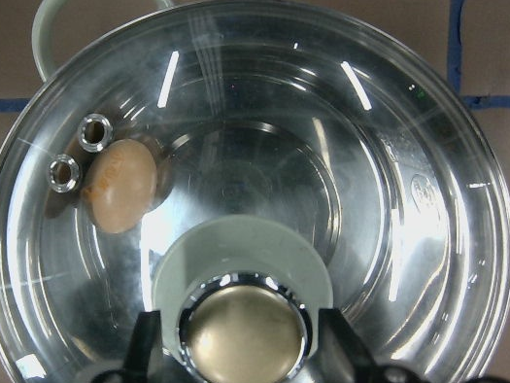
Along the approach direction, how far is the egg past the fingertips? Tell me briefly. Looks like 10.2 centimetres.
Along the approach direction, how far is the lid past the fingertips? Tell me briefly. Looks like 10.2 centimetres.
Which direction, left or right, aligns the end effector with the lid? Tell me briefly. I'm going with right.
